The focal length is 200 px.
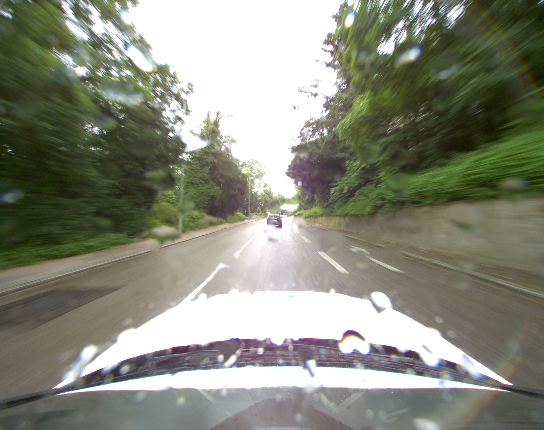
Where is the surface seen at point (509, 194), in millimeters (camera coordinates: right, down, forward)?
(6234, -507, 5422)

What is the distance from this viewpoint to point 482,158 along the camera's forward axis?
6.05 m

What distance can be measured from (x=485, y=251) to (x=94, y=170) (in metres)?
14.6

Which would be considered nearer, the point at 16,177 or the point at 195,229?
the point at 16,177

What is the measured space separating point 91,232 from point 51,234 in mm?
1582

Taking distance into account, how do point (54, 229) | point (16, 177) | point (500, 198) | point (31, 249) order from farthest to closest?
point (54, 229) → point (31, 249) → point (16, 177) → point (500, 198)

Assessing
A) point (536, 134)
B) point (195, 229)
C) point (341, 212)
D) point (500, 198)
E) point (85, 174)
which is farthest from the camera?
point (195, 229)

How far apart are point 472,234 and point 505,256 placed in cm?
107

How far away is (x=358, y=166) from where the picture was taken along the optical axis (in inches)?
594

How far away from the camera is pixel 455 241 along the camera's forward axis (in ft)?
23.1

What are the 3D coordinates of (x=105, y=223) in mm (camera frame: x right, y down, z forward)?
(-9018, 484, 10770)

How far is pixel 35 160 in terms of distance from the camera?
6637mm

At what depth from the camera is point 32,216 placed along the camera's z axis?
22.1 feet

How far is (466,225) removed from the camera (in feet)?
21.8

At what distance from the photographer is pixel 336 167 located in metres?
18.9

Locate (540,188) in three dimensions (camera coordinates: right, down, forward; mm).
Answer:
(6485, -617, 4987)

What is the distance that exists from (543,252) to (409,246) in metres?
4.11

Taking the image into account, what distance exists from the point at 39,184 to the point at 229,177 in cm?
2571

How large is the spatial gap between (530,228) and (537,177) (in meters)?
1.22

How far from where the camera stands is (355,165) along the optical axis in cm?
1619

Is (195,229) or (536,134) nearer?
(536,134)

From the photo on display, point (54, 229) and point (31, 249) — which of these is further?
point (54, 229)

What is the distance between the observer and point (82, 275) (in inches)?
229
